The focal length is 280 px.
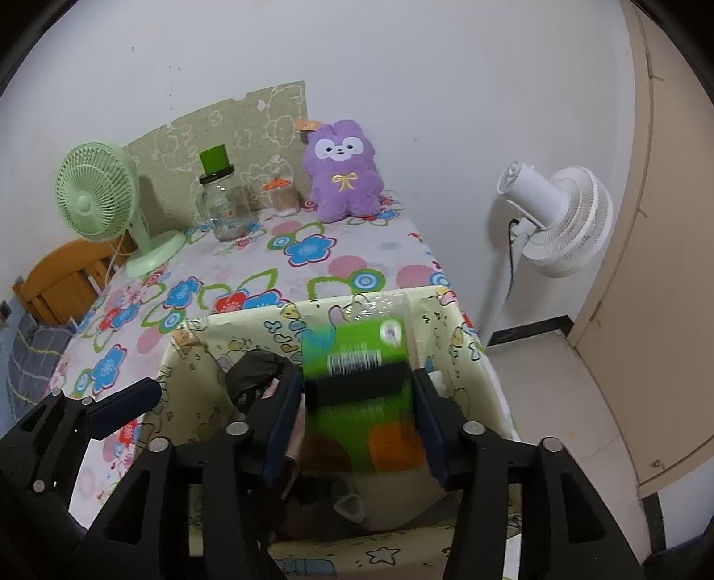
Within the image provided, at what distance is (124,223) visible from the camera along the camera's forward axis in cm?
37.7

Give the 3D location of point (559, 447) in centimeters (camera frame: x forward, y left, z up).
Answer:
(5.6, -6.2, -4.7)

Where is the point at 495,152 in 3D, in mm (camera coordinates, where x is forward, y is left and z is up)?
(570, -349, 351)

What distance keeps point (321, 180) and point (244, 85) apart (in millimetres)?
292

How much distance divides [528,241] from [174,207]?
866 mm

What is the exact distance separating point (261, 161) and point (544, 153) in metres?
0.735

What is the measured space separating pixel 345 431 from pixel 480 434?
0.054 meters

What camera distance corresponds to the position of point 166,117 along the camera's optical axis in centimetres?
42.0

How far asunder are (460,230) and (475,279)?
0.194 metres

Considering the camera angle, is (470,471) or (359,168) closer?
(470,471)

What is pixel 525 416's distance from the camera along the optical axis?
824 millimetres

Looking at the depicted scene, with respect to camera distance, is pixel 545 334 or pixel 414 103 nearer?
pixel 414 103

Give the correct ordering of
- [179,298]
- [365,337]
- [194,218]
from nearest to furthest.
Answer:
[365,337] → [179,298] → [194,218]

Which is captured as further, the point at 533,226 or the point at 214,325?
the point at 533,226

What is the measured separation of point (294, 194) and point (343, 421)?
0.515 m

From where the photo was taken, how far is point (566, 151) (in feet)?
1.809

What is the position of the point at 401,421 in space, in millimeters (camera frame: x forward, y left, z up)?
(97, -17, -51)

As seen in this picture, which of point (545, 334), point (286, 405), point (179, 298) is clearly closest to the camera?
point (286, 405)

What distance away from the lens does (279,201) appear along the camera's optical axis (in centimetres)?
52.6

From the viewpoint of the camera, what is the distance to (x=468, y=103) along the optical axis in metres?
0.492

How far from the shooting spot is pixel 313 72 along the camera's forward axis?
17.00 inches

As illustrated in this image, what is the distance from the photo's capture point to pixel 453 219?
0.683 m

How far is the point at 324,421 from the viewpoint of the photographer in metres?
0.102
